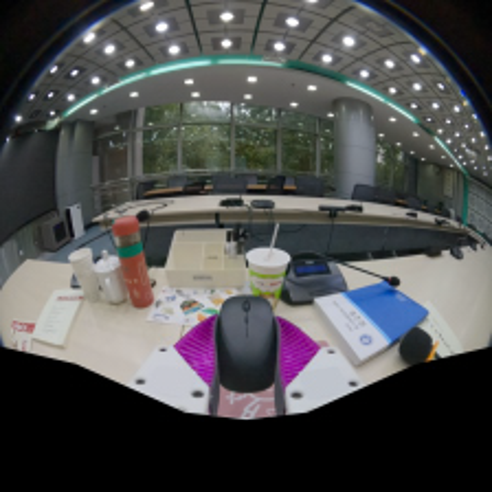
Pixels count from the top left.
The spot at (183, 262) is 5.8 centimetres above the table.
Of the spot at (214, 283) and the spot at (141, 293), the spot at (141, 293) is higher.
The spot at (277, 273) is 11.1 centimetres above the table.
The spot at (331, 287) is 2.3 centimetres above the table.
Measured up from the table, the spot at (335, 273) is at 3.9 centimetres.
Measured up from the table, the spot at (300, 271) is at 5.0 centimetres.
